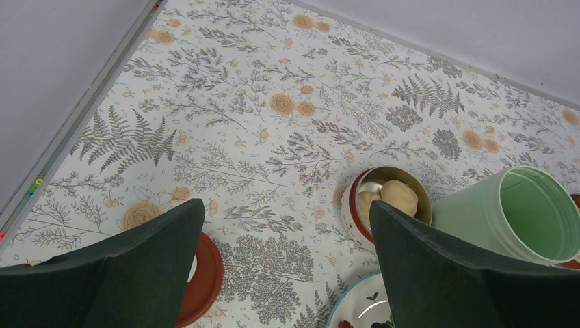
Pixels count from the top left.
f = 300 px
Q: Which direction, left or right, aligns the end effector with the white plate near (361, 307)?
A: Right, no doubt.
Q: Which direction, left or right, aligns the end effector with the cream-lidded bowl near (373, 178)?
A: Right, no doubt.
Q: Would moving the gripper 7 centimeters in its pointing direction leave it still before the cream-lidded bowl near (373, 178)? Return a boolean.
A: true
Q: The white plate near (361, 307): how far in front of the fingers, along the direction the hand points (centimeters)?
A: Around 2 centimeters forward.
